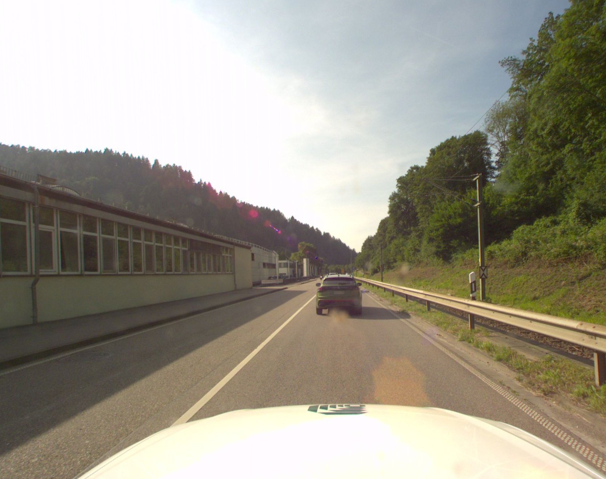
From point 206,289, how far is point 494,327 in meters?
19.5

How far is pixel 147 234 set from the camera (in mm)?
19167

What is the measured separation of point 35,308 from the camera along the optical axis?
35.9 feet

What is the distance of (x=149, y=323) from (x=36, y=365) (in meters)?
4.44

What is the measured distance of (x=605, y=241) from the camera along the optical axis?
17.8 m

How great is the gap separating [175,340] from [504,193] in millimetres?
46113

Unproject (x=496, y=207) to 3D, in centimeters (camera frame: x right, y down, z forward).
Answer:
(2537, -407, 4447)

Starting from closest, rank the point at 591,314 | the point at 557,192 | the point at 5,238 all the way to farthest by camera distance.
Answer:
the point at 5,238
the point at 591,314
the point at 557,192

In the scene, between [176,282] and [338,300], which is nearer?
[338,300]

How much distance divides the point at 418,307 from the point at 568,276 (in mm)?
13076

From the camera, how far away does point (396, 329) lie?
9.26 meters

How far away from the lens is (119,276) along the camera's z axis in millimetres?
15210

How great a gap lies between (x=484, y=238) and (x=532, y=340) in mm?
39065

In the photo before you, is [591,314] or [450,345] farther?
[591,314]

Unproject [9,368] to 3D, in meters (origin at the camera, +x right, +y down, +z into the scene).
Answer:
(-4.74, 2.10, 6.01)

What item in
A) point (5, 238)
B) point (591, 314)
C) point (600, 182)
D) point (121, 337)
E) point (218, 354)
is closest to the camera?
point (218, 354)

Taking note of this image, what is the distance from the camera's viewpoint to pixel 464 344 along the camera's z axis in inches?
265

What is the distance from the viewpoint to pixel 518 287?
73.3ft

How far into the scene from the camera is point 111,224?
14956 millimetres

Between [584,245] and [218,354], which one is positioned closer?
[218,354]

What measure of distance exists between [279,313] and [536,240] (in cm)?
2223

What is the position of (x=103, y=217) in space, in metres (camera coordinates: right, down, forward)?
(-7.49, -0.75, 14.23)

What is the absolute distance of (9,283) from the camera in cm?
1037
